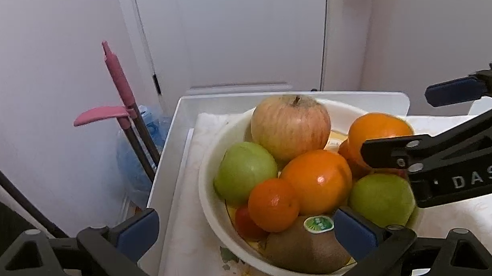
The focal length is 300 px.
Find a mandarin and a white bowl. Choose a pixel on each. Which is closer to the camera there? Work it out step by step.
Mandarin: at (273, 205), depth ≈ 19.2 cm
White bowl: at (211, 211), depth ≈ 22.5 cm
Comparison: 19.2 < 22.5
Closer: mandarin
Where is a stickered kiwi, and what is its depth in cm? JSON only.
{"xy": [307, 251], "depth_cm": 19.2}
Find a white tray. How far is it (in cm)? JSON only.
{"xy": [171, 187], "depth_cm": 26.4}
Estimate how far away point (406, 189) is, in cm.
20.7
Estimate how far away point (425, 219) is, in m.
0.238
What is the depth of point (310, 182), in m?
0.214
